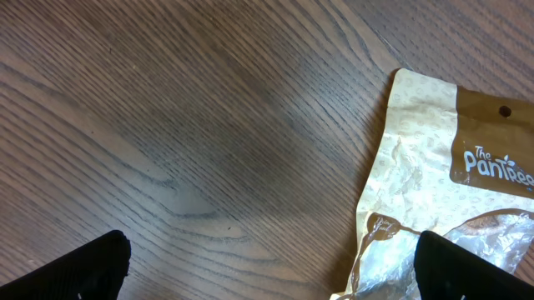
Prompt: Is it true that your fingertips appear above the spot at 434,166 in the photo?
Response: no

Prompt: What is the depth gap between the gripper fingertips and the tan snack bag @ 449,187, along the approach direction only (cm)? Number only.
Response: 9.6

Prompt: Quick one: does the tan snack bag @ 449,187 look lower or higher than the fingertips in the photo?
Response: higher

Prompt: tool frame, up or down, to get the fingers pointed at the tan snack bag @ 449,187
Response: down

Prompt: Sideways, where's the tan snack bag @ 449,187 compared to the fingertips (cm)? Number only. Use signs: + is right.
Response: +13.4

